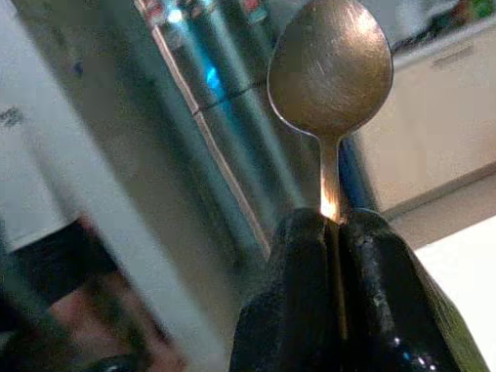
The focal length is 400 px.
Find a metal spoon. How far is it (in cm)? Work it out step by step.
Position in the image: (332, 62)
Edges: (266, 83), (370, 119)
Apparent size = sqrt((370 - 266)^2 + (119 - 83)^2) = 110 px
Actual size ≈ 3.7 cm
Distance from the camera = focal length * actual size / apparent size = 400 * 3.7 / 110 = 13.5 cm
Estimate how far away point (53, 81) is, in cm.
99.2
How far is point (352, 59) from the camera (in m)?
0.128
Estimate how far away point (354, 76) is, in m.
0.127
